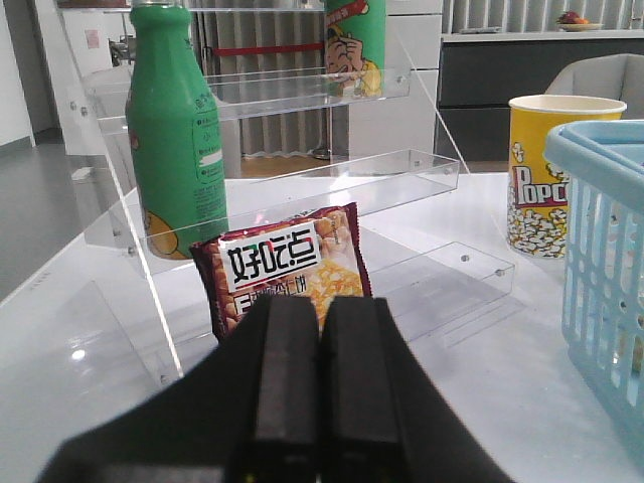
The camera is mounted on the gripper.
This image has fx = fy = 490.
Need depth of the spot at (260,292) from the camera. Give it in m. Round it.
0.36 metres.
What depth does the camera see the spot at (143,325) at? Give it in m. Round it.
0.48 metres.
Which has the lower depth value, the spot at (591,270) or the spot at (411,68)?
The spot at (591,270).
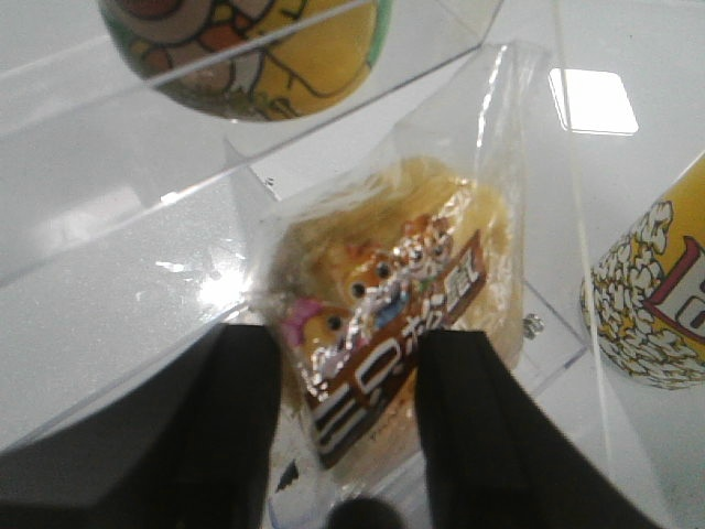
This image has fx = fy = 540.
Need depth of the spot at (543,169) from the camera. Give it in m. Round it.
0.39 metres.
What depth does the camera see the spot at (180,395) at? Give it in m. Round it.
0.09 metres.
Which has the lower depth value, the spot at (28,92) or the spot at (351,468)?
The spot at (351,468).
